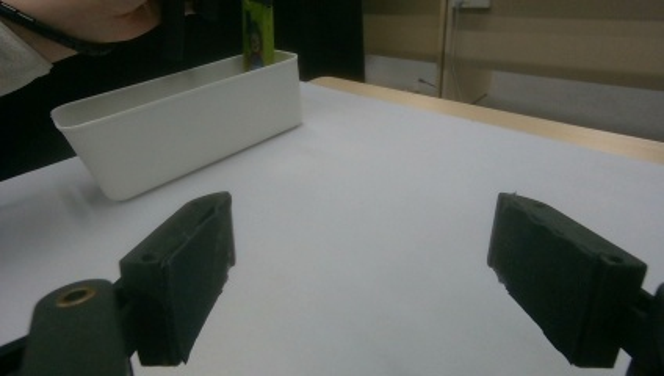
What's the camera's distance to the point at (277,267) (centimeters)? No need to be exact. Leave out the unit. 27
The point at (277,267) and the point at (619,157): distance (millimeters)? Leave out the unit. 350
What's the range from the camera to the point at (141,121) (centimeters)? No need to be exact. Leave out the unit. 35
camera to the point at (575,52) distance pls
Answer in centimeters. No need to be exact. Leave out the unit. 137
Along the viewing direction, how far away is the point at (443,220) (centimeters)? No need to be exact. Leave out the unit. 29
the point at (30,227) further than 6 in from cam Yes.
